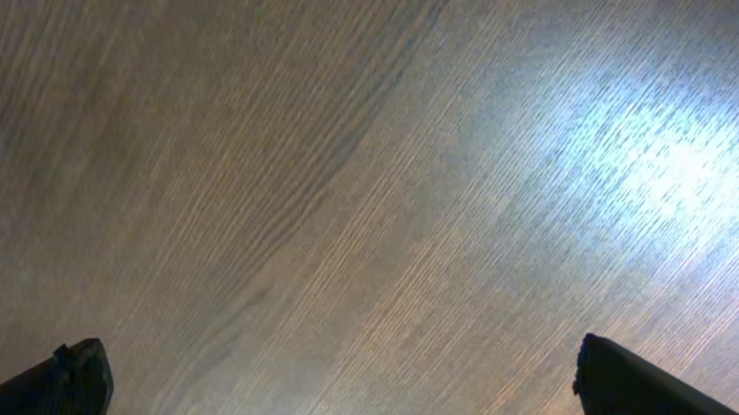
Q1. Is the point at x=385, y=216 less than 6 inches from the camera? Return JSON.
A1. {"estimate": false}

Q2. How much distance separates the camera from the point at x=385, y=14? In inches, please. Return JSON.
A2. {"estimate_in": 10.0}

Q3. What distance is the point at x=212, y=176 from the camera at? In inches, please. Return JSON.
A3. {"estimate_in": 10.7}

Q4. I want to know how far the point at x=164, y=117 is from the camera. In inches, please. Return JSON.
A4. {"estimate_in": 10.1}

